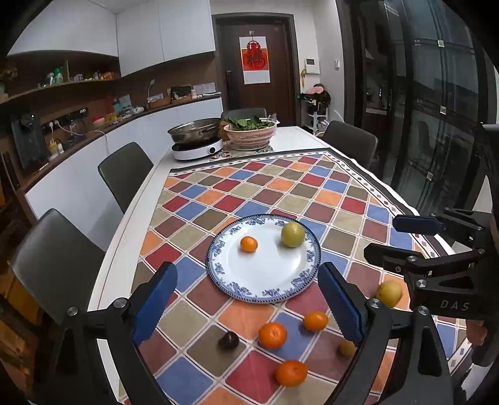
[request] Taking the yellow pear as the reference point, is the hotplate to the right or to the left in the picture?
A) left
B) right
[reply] A) left
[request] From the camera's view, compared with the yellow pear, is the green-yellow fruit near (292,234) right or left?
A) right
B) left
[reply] B) left
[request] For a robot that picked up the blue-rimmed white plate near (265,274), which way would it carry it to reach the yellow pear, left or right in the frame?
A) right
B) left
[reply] A) right
